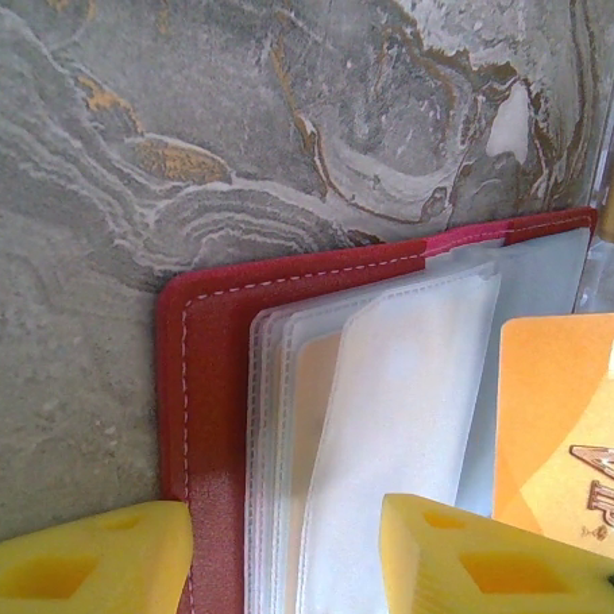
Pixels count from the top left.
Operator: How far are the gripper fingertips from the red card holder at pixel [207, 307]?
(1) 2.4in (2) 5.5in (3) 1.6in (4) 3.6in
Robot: (3) 1.6in
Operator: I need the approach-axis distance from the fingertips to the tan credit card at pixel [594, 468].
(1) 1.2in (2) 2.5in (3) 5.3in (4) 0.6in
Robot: (1) 1.2in
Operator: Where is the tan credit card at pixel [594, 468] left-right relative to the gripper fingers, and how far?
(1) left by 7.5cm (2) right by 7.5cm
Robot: (2) right by 7.5cm
